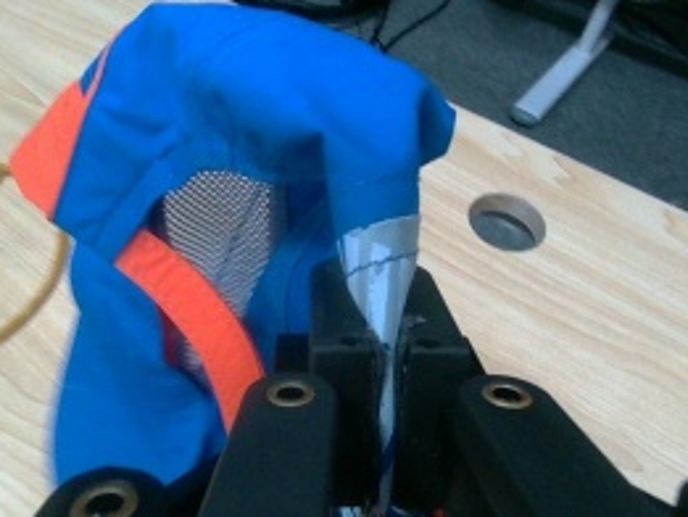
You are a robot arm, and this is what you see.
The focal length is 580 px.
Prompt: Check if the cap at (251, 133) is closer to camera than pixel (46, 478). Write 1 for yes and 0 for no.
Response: 1

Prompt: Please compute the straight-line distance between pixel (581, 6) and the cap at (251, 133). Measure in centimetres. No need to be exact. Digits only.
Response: 197

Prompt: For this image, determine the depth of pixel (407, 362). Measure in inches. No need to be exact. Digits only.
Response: 3

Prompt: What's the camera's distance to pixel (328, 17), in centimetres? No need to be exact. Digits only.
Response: 160

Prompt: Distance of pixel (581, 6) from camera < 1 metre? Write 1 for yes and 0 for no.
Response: 0

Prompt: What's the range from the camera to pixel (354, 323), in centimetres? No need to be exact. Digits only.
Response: 9

